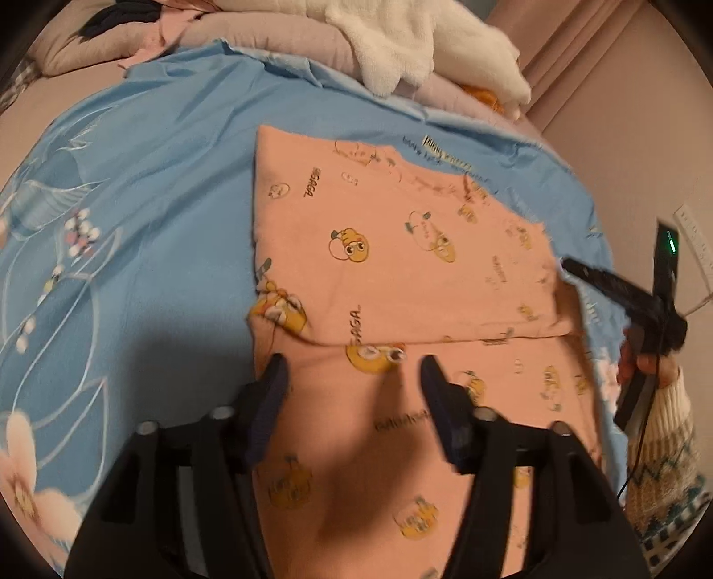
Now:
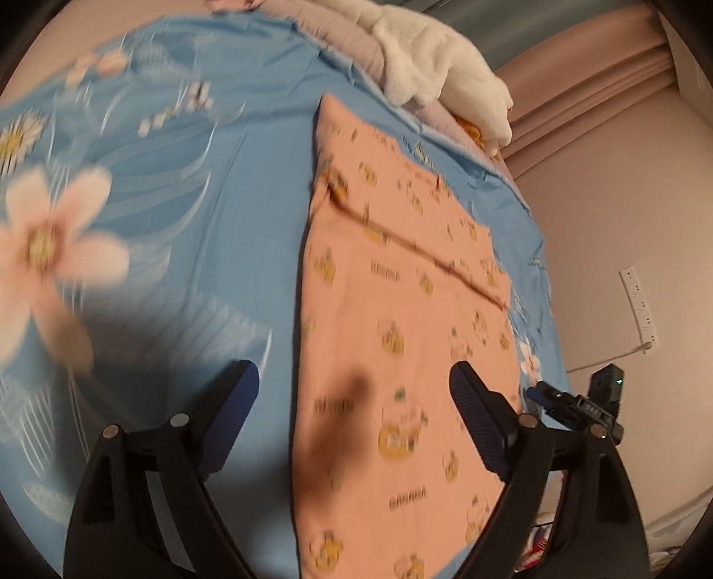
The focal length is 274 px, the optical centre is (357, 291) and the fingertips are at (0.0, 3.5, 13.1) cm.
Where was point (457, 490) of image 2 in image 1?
out of view
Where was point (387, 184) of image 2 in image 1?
[388, 241]
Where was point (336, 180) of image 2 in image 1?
[282, 304]
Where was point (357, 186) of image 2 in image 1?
[330, 285]
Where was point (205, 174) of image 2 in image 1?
[100, 378]
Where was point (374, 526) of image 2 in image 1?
out of view
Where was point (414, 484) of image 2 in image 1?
out of view
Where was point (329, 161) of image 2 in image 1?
[265, 272]
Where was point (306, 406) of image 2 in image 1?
out of view
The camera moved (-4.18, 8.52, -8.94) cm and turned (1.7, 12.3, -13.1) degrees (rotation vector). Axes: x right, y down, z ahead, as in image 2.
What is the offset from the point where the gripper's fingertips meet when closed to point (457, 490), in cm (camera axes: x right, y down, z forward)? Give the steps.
Same point in image 1: out of view, so can't triangulate
Estimated depth ≈ 16.8 cm
Right of the camera ≈ 8.1 cm
Down from the camera ≈ 16.1 cm
Offset = (right, down, depth) - fingertips = (8.1, 16.1, 16.8) - (0.0, 3.5, 13.1) = (8.1, 12.6, 3.7) cm
If I closed now, would that point be between the fingertips? no
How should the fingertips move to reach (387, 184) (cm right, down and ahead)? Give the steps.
Same point in image 1: (388, 241)
Lens distortion: too large to triangulate
Estimated depth ≈ 27.6 cm
Right of the camera ≈ 3.2 cm
Down from the camera ≈ -11.5 cm
Offset = (right, down, depth) - fingertips = (3.2, -11.5, 27.6) - (0.0, 3.5, 13.1) = (3.2, -15.0, 14.5) cm
If I closed now, would that point be between the fingertips? no
